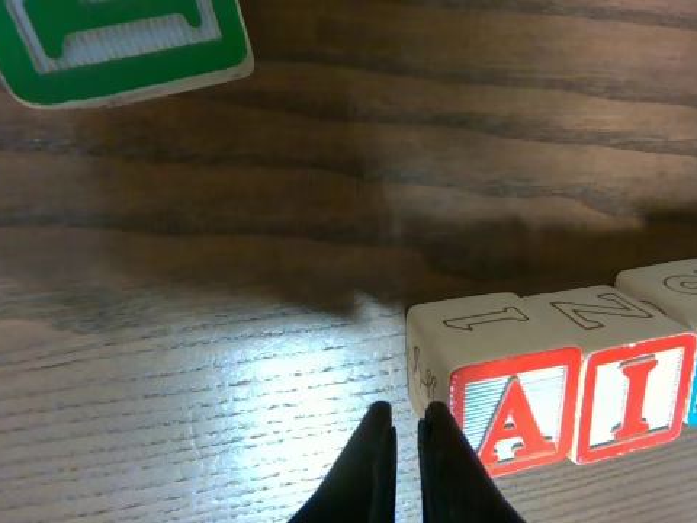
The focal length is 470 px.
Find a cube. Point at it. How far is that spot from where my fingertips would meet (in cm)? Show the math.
Where the fingertips would meet: at (399, 429), depth ≈ 9.5 cm
Cube: at (638, 346), depth ≈ 10.0 cm
Ahead = object depth - fingertip depth = 10.0 - 9.5 = 0.5 cm
Right of the fingertips ≈ 5.1 cm
Down from the fingertips ≈ -1.6 cm
Distance = sqrt(ahead^2 + right^2 + down^2) = sqrt(0.5^2 + 5.1^2 + (-1.6)^2) = 5.4 cm
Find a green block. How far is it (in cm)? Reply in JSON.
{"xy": [89, 53], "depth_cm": 5.9}
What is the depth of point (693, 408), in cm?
11.2
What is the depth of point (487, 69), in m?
0.103
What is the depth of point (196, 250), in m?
0.099
